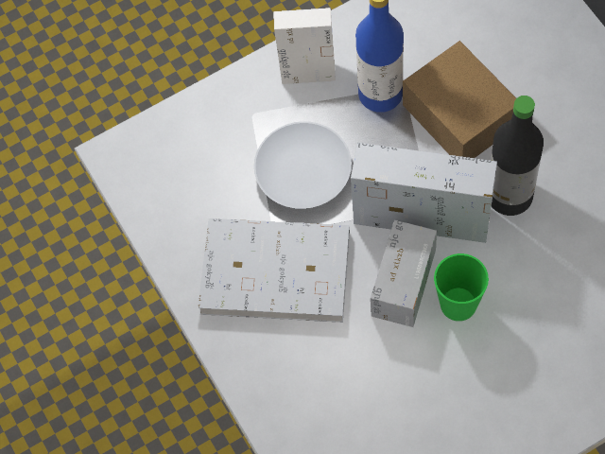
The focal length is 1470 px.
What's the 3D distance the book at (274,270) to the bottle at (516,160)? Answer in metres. Best guess: 0.42 meters.
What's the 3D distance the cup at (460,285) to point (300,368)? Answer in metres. Best guess: 0.29 meters.
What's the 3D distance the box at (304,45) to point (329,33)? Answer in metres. Best guess: 0.05 meters.
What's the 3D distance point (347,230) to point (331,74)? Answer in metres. Best guess: 0.30 meters.
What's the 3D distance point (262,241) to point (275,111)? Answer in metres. Best guess: 0.26 meters.
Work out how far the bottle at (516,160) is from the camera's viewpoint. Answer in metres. Maybe 2.21 meters.
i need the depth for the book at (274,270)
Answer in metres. About 2.34 meters from the camera.
